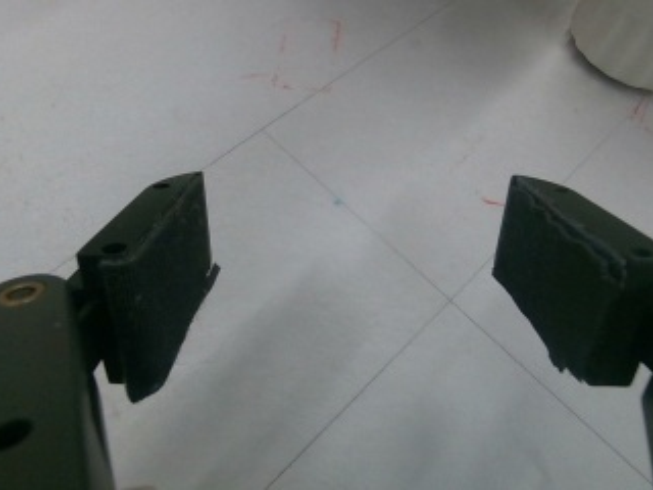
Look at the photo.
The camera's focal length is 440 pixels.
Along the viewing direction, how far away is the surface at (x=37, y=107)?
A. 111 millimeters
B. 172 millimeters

B

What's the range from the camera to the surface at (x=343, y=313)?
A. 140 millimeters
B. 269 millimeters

A

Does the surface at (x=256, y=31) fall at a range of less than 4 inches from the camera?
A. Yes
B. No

B

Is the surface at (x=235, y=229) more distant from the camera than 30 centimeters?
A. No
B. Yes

A

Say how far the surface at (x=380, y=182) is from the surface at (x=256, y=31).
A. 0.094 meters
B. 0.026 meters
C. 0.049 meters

A

